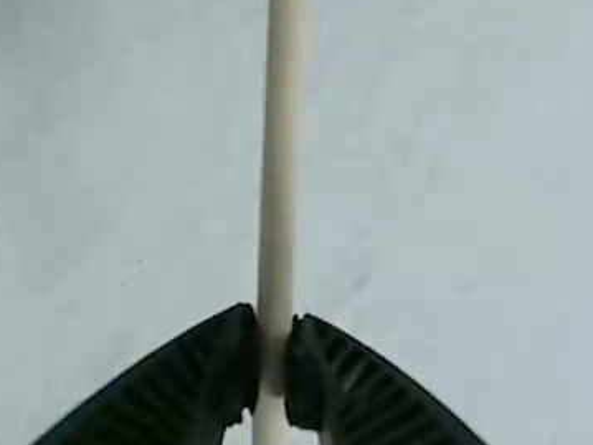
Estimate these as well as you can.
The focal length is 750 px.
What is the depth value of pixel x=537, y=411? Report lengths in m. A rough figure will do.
0.36m.
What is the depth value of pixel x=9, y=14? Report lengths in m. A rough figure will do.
0.19m.
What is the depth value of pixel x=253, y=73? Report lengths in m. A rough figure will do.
0.24m.
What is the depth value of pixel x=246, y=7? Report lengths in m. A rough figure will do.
0.23m.
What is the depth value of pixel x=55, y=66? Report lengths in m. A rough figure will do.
0.20m.
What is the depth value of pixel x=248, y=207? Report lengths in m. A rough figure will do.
0.25m.
